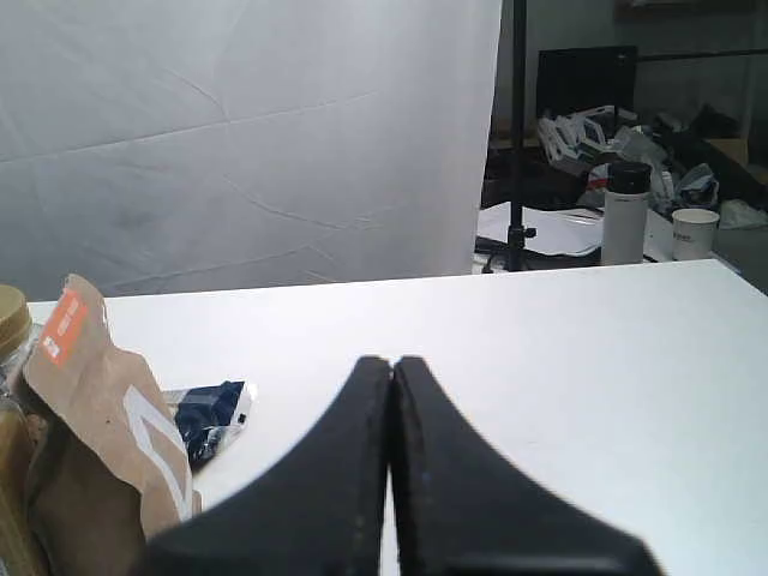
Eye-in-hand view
Q: Looking at this frame, how far are the fingertips from the dark blue packet @ [211, 413]? Round it.
A: 0.36 m
Q: Along the gripper's forward direction, how far do the fingertips have left to the coffee pouch @ [91, 445]? Round it.
A: 0.11 m
Q: To get my fingers lined up with the coffee pouch @ [91, 445], which way and how far do I move sideways? Round it.
A: left 0.12 m
Q: The coffee pouch @ [91, 445]: how far above or below the gripper axis, as the wrist camera sees it? Round it.
A: down 0.09 m
